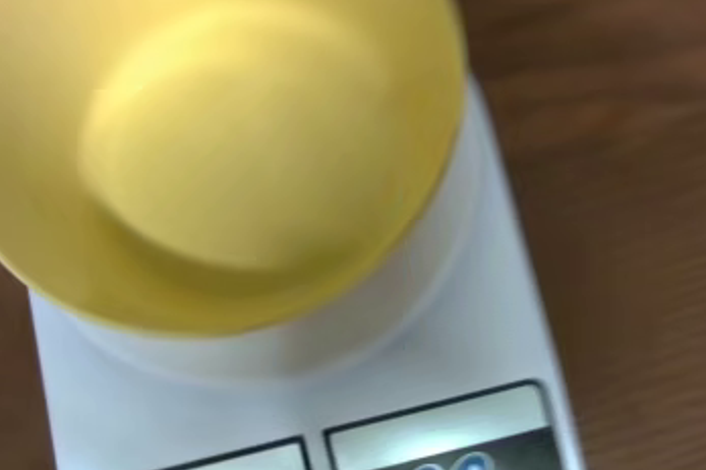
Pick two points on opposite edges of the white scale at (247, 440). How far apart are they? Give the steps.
Actual span ≈ 15.2 cm
Edges: (56, 456), (546, 327)
Span in pixels = √((546 − 56)² + (456 − 327)²) = 507 px
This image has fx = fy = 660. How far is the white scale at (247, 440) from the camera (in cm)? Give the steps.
Depth = focal length × actual span ÷ span in pixels = 660 × 15.2 ÷ 507 = 19.8 cm
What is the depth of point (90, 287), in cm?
14.9
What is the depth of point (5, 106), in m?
0.160
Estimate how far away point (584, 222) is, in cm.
23.2
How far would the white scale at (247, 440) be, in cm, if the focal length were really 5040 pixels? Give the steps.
Depth = focal length × actual span ÷ span in pixels = 5040 × 15.2 ÷ 507 = 151.1 cm
